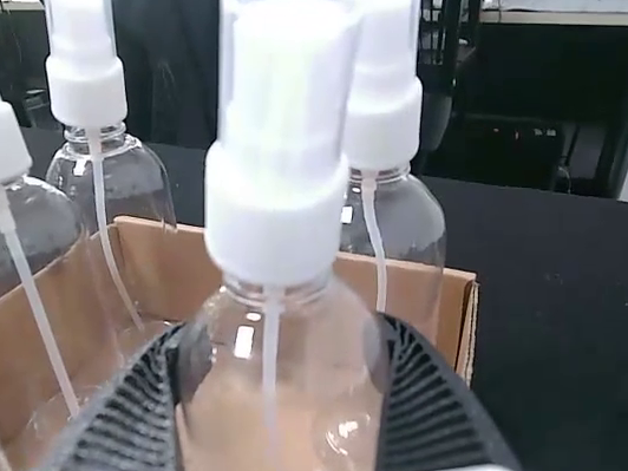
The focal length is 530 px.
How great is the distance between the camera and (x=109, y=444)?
8.6 cm

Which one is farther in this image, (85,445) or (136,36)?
(136,36)

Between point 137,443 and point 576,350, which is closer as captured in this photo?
point 137,443

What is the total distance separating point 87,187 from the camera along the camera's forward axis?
7.00 inches

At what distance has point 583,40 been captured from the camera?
1.235 metres

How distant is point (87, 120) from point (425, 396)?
0.414ft

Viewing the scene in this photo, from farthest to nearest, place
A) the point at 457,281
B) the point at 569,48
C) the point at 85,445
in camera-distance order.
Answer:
1. the point at 569,48
2. the point at 457,281
3. the point at 85,445

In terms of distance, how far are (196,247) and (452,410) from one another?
0.152 metres

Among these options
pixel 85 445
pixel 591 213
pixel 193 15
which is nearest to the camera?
pixel 85 445

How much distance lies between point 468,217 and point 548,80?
45.77 inches

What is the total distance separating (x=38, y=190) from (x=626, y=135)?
1.456 metres

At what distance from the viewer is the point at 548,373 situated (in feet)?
0.675

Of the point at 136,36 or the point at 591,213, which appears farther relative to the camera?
the point at 136,36

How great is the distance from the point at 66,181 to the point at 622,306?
22.7 cm

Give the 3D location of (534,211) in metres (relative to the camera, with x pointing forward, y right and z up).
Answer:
(0.300, 0.122, 0.013)

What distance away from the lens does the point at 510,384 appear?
20.4 centimetres

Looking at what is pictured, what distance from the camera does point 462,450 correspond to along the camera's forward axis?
85mm

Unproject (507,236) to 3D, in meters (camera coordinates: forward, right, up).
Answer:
(0.282, 0.101, -0.001)

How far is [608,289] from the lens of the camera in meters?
0.243

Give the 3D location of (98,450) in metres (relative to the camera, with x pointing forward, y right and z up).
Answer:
(0.085, -0.034, -0.034)

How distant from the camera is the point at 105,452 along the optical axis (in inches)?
3.33

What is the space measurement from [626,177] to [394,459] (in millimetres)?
1487

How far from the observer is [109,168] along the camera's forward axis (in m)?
0.176
